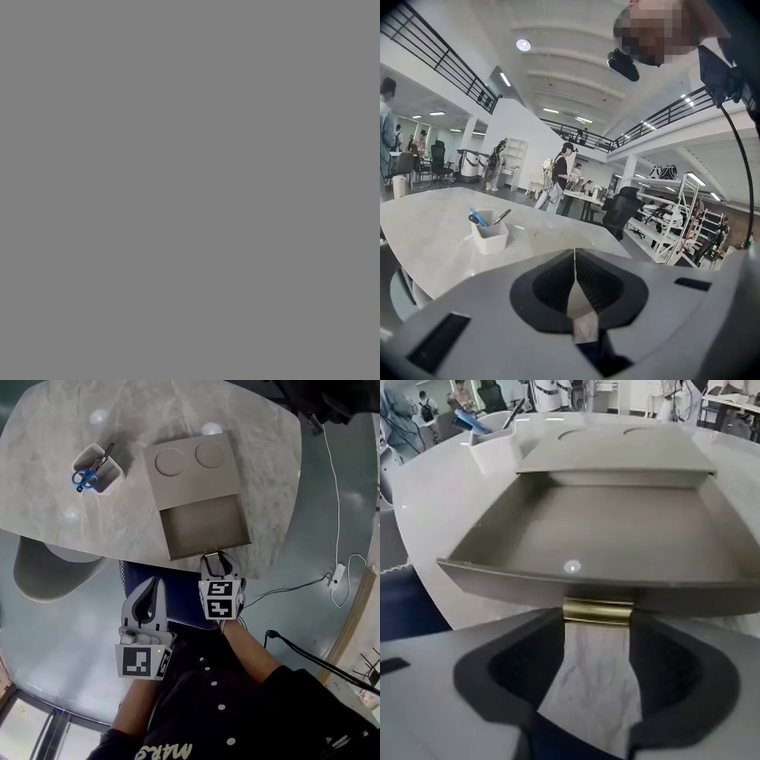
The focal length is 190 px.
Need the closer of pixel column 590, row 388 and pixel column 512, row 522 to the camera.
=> pixel column 512, row 522
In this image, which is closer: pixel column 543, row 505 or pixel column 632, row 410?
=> pixel column 543, row 505
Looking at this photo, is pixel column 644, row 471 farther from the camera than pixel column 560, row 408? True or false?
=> false
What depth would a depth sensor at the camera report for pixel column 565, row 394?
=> roughly 2.99 m
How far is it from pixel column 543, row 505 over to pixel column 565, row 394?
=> roughly 4.78 m
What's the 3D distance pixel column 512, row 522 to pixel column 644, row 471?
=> roughly 0.15 m
